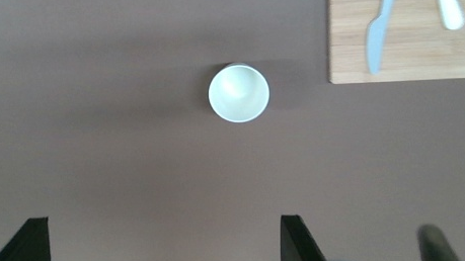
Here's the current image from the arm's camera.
How far are the gripper fingertips from the cup at (239, 90)? (Unit: inches) No need to be exact. Answer: 16 inches
